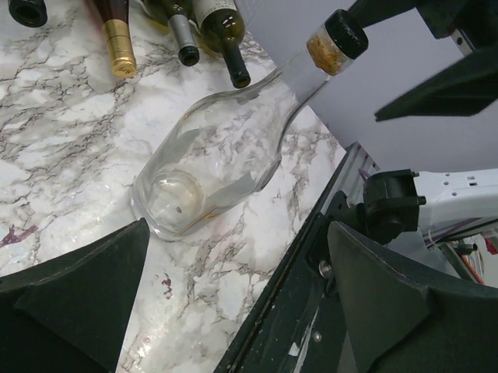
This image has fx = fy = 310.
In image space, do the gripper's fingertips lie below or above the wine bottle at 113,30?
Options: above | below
below
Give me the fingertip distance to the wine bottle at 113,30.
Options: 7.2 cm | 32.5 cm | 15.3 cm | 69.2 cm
32.5 cm
